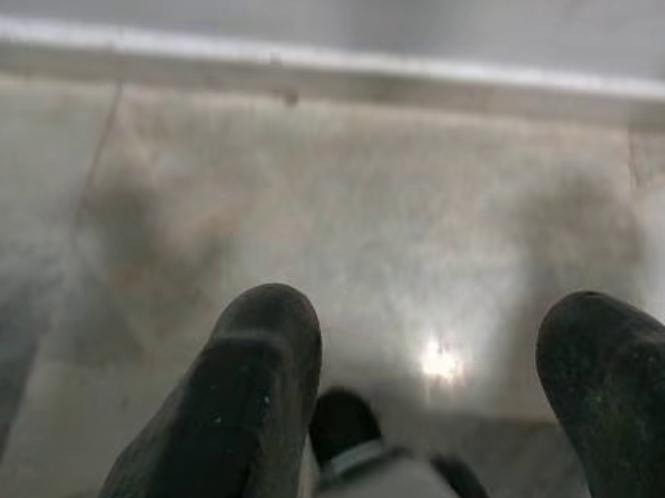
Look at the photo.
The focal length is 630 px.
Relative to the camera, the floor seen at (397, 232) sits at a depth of 67.1 cm.
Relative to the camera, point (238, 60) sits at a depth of 61.2 cm.
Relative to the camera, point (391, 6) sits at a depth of 50.9 cm.
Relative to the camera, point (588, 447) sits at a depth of 8.6 cm.
